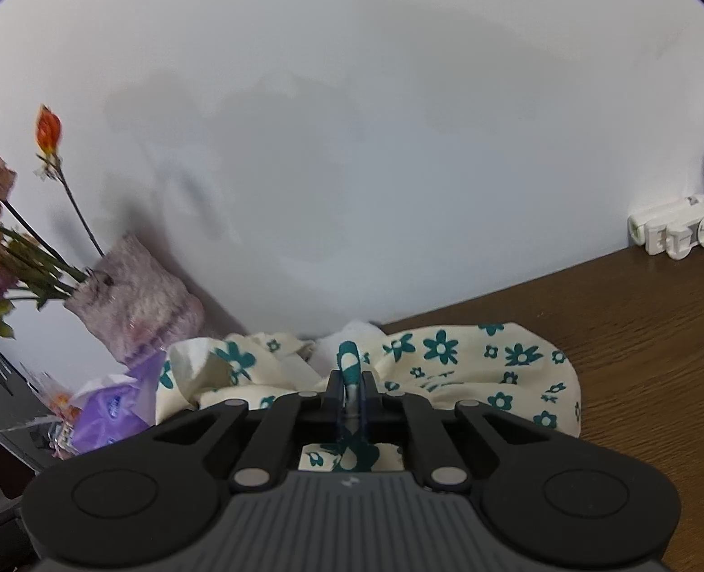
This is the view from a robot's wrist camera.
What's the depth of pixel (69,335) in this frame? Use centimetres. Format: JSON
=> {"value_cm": 66}
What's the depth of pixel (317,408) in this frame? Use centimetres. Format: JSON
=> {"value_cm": 10}
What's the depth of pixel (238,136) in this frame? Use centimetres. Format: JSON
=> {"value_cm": 27}
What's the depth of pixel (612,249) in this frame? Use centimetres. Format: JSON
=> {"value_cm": 26}
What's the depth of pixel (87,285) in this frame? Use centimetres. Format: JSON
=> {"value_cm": 28}
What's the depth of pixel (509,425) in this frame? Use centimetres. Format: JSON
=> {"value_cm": 8}
